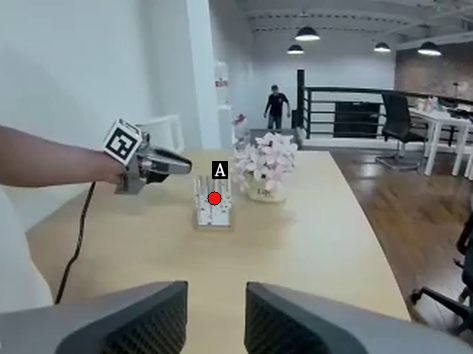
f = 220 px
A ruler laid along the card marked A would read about 0.135 meters.
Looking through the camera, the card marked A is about 0.516 meters away.
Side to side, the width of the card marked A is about 0.087 meters.
